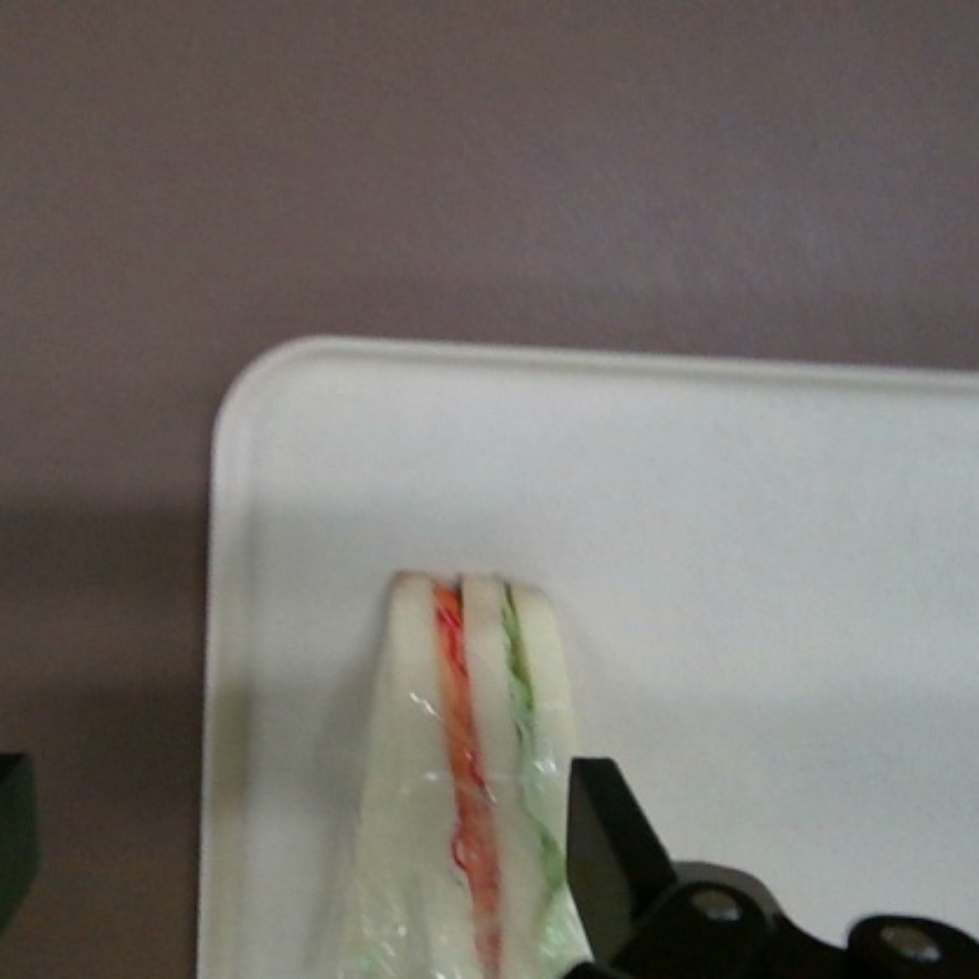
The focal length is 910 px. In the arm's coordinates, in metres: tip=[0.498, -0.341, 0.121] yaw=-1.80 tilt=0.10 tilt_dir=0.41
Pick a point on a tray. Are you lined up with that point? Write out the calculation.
Tray: pixel (837, 612)
Spot straight below the gripper: (358, 616)
Offset right in the picture ≈ 0.146 m
Offset up in the picture ≈ 0.002 m
Picture right, in the arm's axes = (cos(yaw), sin(yaw)) = (cos(-1.80), sin(-1.80)) = (-0.227, -0.974)
Picture up, in the arm's axes = (-sin(yaw), cos(yaw)) = (0.974, -0.227)
Move = offset right × picture right + offset up × picture up = 0.146 × (-0.227, -0.974) + 0.002 × (0.974, -0.227) = (-0.031, -0.143) m
Target = tip + move = (0.498, -0.341) + (-0.031, -0.143) = (0.467, -0.484) m
Distance to move = √((-0.031)² + (-0.143)²) = 0.146 m
Lined up (within 0.02 m)? 0.146 ≥ 0.02, so no
